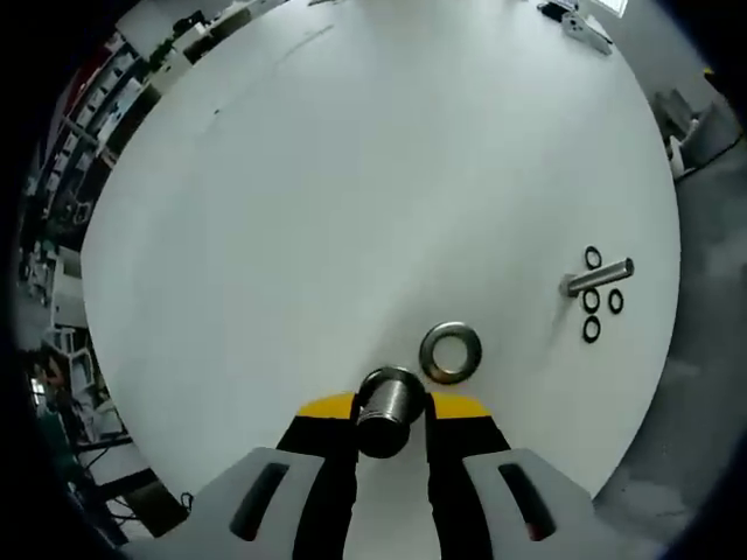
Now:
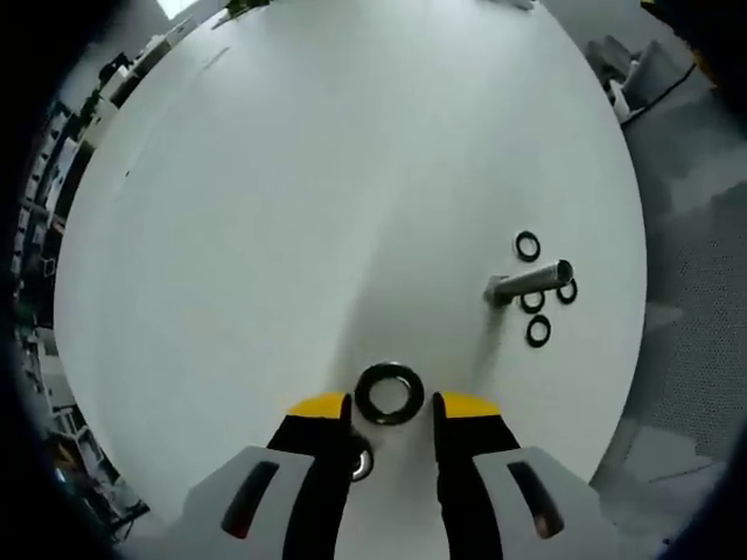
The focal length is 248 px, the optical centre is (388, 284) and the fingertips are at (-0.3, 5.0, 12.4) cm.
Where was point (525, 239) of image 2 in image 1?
[591, 252]
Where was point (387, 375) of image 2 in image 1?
[451, 333]
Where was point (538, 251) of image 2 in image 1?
[600, 263]
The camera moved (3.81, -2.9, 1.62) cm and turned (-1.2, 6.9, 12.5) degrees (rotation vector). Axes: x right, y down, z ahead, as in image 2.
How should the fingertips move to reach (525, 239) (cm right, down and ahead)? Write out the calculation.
Same point in image 1: (591, 252)
Lens distortion: too large to triangulate
Estimated depth ≈ 13.3 cm
Right of the camera ≈ 8.4 cm
Down from the camera ≈ -2.7 cm
From the fingertips = (right, down, depth) − fingertips = (8.4, -2.7, 13.3) − (-0.3, 5.0, 12.4) = (8.7, -7.7, 0.9) cm
Is that point where the fingertips would close? no
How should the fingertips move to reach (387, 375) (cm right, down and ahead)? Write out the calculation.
Same point in image 1: (451, 333)
Lens distortion: too large to triangulate
Estimated depth ≈ 12.6 cm
Right of the camera ≈ -0.1 cm
Down from the camera ≈ 4.9 cm
From the fingertips = (right, down, depth) − fingertips = (-0.1, 4.9, 12.6) − (-0.3, 5.0, 12.4) = (0.2, -0.1, 0.2) cm
Is that point where the fingertips would close? yes
